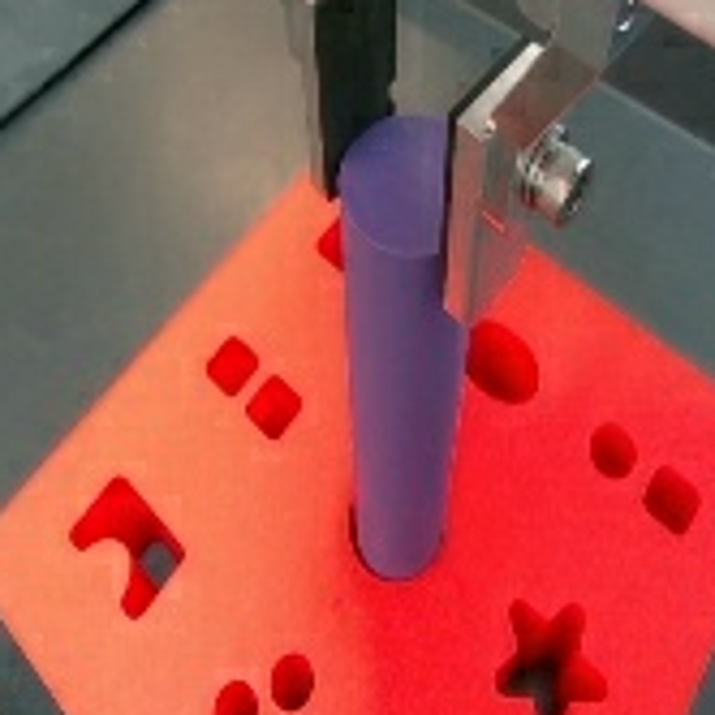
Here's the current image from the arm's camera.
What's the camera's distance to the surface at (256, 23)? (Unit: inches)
18.0 inches

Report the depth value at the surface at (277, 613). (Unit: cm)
23.9 centimetres

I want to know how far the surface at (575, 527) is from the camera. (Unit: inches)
9.7 inches

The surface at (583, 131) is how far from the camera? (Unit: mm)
399 millimetres

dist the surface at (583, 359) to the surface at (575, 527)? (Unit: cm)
5.7 centimetres

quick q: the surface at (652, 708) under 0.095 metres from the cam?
No

